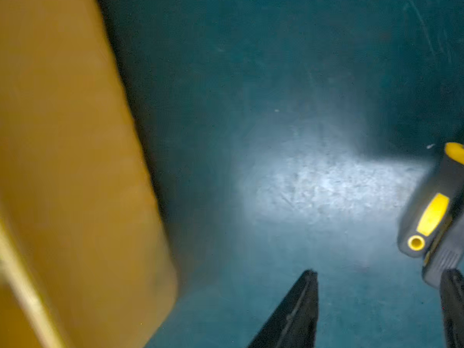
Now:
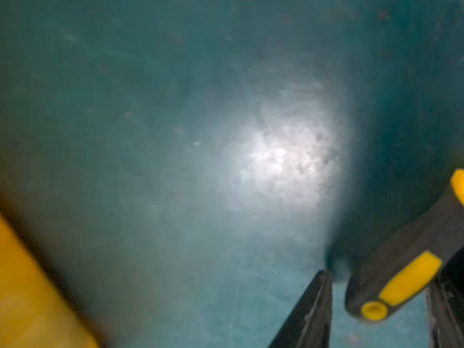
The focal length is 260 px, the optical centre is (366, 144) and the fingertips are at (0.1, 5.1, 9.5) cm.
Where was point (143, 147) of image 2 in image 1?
[244, 113]
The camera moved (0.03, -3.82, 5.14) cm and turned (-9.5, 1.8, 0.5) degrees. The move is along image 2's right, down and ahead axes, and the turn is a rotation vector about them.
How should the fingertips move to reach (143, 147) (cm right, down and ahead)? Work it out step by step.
Match in image 1: (244, 113)
Lens distortion: small
Corrected for the turn = (244, 113) rotated by (9.5, -1.8, -0.5) degrees = (229, 68)
Parallax in x = 229 - 143 = 86 px
Pixels from centre = 229 - 366 = -137 px
Depth = (focal length · move right - pixels from centre · move ahead) / parallax = (260 · 0.03 - (-137) · 5.14) / 86 = (7.8 - (-704.18)) / 86 = 711.98 / 86 = 8.3 cm
Right of the camera = (x - centre x) · depth / focal length = (143 - 366) · 8.3 / 260 = -7.1 cm
Down from the camera = (y - centre y) · depth / focal length = (147 - 144) · 8.3 / 260 = 0.1 cm
Offset = (right, down, depth) - fingertips = (-7.1, 0.1, 8.3) - (0.1, 5.1, 9.5) = (-7.2, -5.0, -1.2) cm
Between the fingers? no
